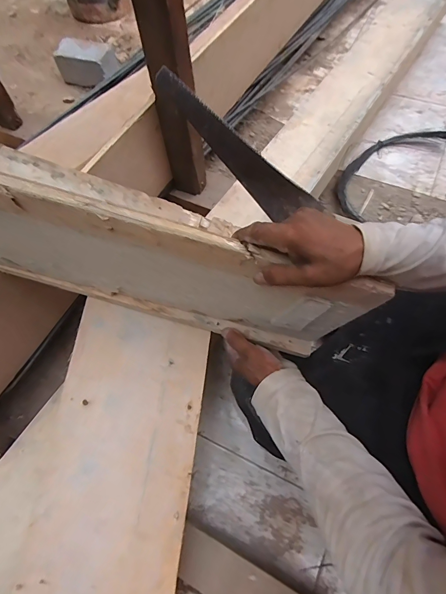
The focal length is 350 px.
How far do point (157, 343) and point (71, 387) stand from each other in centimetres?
13.7

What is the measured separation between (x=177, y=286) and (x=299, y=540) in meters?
0.48

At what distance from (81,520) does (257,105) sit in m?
1.17

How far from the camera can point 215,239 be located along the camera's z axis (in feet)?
1.20

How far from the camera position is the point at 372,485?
0.37 metres

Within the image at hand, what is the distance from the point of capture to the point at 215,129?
55.0 centimetres

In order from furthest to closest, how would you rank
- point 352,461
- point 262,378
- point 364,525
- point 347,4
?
point 347,4, point 262,378, point 352,461, point 364,525

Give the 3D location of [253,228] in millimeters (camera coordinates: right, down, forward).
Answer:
(31, -71, 361)

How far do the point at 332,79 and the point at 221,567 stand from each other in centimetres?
125.8

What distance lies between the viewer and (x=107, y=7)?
4.415 feet

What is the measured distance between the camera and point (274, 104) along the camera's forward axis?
112.5cm

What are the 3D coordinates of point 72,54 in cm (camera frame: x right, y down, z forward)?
(-49.7, -80.3, 114.7)

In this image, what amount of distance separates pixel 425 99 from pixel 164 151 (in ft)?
3.00

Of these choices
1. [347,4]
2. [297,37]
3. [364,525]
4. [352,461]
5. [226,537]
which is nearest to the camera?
[364,525]

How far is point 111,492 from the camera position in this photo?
0.47m

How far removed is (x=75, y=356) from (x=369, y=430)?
41.5 centimetres

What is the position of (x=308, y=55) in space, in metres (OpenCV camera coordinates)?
(0.300, -0.846, 1.215)

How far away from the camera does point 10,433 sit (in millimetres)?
650

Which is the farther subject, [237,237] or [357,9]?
[357,9]

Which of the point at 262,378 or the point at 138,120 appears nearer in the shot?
the point at 262,378

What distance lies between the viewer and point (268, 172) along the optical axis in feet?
2.04

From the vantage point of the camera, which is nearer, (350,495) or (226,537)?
(350,495)

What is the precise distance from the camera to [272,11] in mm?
962
